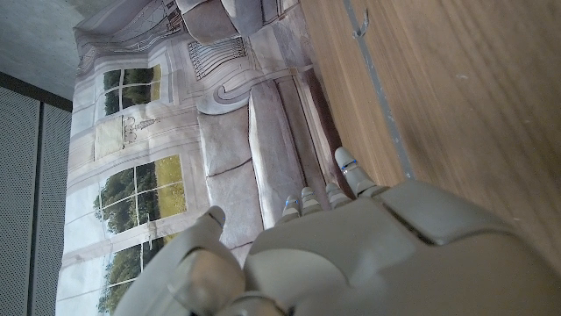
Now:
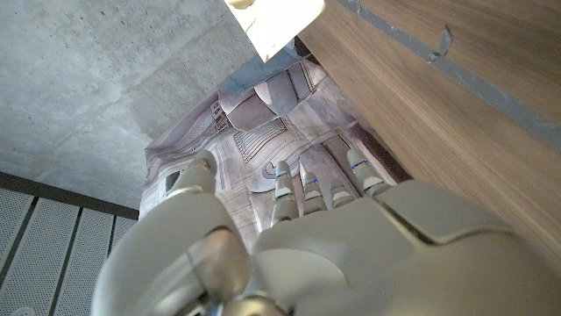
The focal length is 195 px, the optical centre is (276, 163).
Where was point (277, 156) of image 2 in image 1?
[230, 81]
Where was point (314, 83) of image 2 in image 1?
[283, 7]
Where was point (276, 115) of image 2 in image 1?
[238, 33]
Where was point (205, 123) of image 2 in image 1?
[154, 16]
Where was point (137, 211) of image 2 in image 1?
[69, 101]
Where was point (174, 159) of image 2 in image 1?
[114, 53]
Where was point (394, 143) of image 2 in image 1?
[332, 98]
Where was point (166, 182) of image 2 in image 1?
[105, 79]
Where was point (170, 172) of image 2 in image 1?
[109, 68]
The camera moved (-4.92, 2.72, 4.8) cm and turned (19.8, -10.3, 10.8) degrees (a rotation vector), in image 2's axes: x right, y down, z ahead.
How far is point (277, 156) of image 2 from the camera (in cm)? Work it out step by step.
Match in image 1: (230, 81)
Lens distortion: small, but non-square pixels can throw off triangulation
Depth ≈ 60.0 cm
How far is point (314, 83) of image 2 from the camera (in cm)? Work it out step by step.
Match in image 1: (283, 7)
Lens distortion: small, but non-square pixels can throw off triangulation
Depth ≈ 67.6 cm
